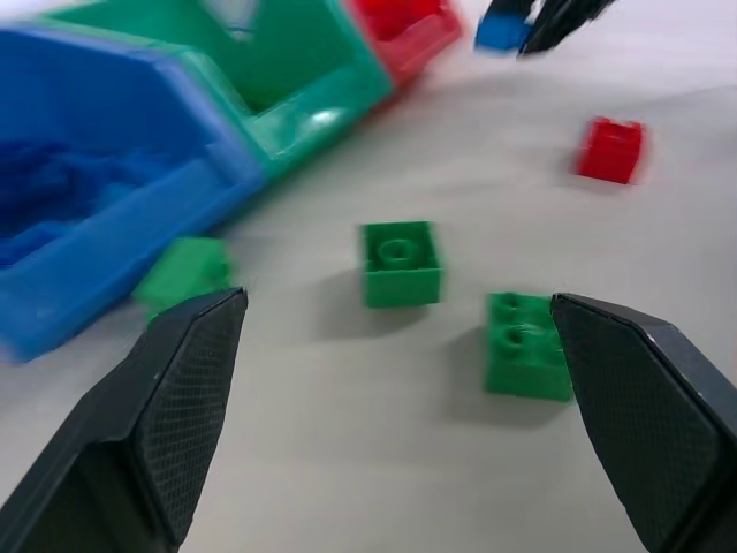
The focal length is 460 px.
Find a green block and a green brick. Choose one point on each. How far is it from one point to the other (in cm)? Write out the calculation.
Green block: pixel (403, 270), depth ≈ 17.5 cm
Green brick: pixel (196, 267), depth ≈ 17.1 cm
Difference in the image plane ≈ 7.9 cm
Depth difference = 17.5 − 17.1 = 0.4 cm
Distance = √(difference in the image plane² + depth difference²) = √(7.9² + 0.4²) = 7.9 cm
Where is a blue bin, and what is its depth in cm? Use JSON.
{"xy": [90, 252], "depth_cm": 16.4}
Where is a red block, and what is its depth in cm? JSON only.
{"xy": [613, 149], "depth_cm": 24.2}
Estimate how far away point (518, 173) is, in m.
0.261
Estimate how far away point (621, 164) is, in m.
0.243
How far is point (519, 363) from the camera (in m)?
0.147
